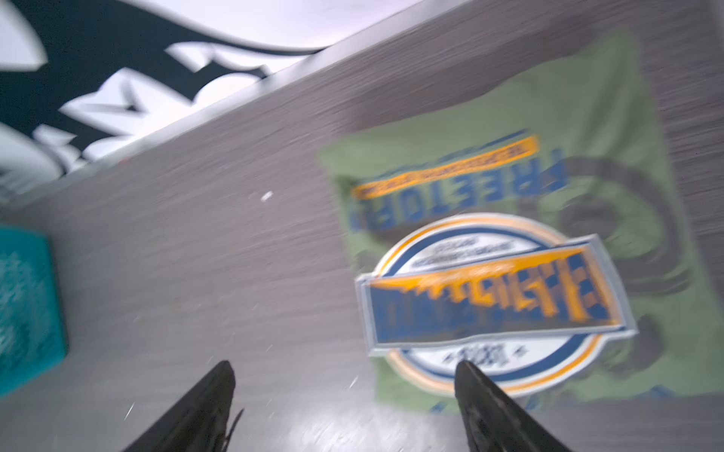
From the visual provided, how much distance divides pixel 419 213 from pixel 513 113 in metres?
0.096

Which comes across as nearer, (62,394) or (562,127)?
(562,127)

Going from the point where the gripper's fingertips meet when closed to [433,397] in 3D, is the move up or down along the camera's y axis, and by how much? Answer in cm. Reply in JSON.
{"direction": "down", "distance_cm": 7.8}

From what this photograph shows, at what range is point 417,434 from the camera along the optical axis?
244mm

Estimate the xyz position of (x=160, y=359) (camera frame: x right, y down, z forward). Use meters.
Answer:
(-0.262, 0.173, 0.352)

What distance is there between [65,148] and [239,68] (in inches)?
12.06

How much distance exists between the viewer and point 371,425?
0.258 m

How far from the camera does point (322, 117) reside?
0.288 m

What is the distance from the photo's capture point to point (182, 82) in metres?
0.297

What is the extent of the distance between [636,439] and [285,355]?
310 millimetres

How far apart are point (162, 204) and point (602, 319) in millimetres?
483

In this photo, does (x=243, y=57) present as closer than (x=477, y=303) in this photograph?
No

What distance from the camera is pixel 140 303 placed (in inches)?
14.44

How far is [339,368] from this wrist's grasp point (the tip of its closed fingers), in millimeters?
198

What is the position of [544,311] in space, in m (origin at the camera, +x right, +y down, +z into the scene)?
(0.138, 0.056, 0.178)

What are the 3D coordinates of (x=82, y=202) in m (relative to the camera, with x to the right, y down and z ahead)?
(-0.443, -0.039, 0.419)

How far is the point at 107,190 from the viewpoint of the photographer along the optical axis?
401 millimetres

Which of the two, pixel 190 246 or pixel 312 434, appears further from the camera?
pixel 190 246

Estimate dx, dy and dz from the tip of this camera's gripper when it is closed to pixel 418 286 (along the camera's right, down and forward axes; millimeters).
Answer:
(59, -4, 116)

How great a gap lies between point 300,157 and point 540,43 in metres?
0.249

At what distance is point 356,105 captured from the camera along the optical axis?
0.905 ft

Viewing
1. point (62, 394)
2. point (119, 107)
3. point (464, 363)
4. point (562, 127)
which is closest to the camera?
point (464, 363)

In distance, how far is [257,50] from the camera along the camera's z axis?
27.4 centimetres

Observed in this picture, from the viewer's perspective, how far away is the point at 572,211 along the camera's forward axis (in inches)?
6.84

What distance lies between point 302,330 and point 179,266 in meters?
0.199

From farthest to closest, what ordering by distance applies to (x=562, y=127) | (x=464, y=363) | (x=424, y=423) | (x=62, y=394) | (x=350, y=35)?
(x=62, y=394), (x=350, y=35), (x=424, y=423), (x=562, y=127), (x=464, y=363)

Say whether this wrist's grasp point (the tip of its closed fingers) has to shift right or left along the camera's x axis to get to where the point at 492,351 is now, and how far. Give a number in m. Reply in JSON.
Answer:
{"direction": "right", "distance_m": 0.108}
